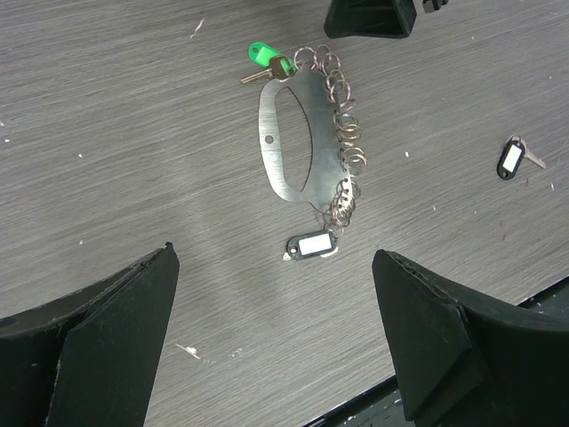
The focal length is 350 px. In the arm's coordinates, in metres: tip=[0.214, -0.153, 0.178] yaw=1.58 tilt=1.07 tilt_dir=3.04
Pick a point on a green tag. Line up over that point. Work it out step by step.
Green tag: pixel (261, 52)
Where the gripper would land: (239, 268)
Gap right in the picture ≈ 0.015 m
Gap up in the picture ≈ 0.207 m
Picture right, in the arm's axes = (cos(yaw), sin(yaw)) = (cos(1.58), sin(1.58)) = (-0.009, 1.000)
Picture up, in the arm's axes = (-sin(yaw), cos(yaw)) = (-1.000, -0.009)
Move = gap right * picture right + gap up * picture up = 0.015 * (-0.009, 1.000) + 0.207 * (-1.000, -0.009) = (-0.207, 0.013) m
Goal = tip + move = (0.214, -0.153) + (-0.207, 0.013) = (0.007, -0.140) m
Length of the move = sqrt((-0.207)^2 + 0.013^2) = 0.207 m
Lined up to begin with (within 0.02 m)? 0.207 >= 0.02, so no
